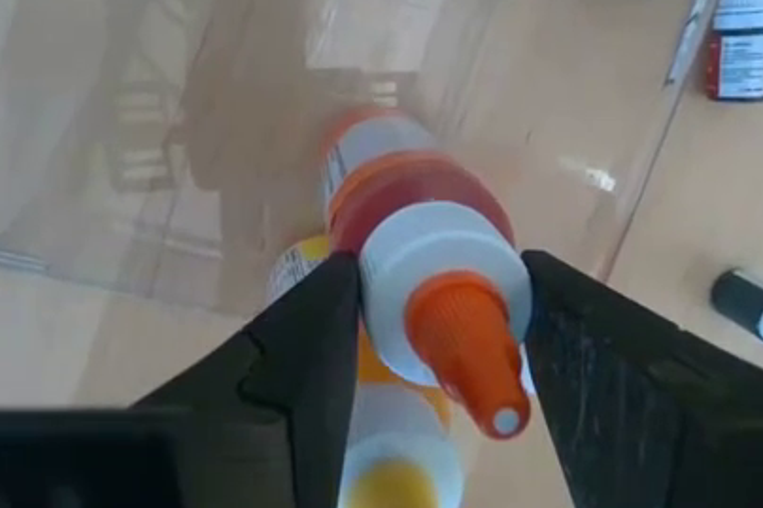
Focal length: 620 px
Input: How wide do my fingers need to spread to hold the nozzle located at [456, 316]?
Output: around 1.1 cm
